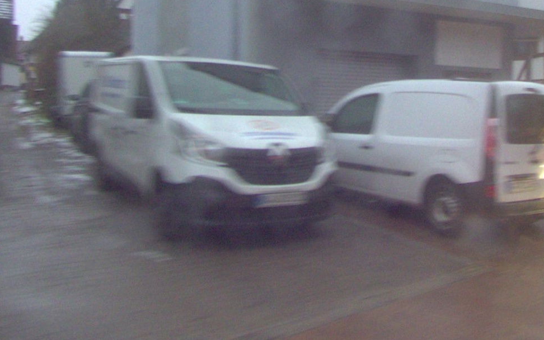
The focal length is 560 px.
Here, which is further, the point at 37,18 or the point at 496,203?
the point at 37,18

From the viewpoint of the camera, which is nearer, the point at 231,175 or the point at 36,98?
the point at 231,175

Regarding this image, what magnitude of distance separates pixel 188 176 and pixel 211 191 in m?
0.25

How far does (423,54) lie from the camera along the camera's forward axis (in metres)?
11.0

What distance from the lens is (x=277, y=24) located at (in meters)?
9.56

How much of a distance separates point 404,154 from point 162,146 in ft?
9.53

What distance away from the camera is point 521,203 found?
19.5ft

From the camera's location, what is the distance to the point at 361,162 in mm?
7470

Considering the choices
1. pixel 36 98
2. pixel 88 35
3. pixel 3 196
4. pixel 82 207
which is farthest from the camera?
pixel 36 98

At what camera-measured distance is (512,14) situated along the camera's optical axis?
11.2 m

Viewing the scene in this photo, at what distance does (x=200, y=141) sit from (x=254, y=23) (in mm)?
4403

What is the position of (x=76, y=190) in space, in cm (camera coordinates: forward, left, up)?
(843, 283, -27)

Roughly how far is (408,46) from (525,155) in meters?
5.29

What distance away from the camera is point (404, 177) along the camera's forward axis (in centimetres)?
679

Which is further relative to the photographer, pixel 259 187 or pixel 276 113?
pixel 276 113

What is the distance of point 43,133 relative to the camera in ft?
55.9

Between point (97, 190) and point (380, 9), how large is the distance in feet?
19.7

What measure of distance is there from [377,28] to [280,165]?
5.86 meters

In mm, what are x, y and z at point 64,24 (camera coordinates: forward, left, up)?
(24356, 8866, 6059)

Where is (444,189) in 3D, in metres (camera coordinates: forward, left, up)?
(6.26, -1.98, -0.22)

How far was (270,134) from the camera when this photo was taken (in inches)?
221

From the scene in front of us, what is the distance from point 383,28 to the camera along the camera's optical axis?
34.4ft

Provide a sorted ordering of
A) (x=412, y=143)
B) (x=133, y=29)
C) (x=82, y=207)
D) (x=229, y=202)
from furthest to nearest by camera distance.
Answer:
(x=133, y=29) → (x=82, y=207) → (x=412, y=143) → (x=229, y=202)
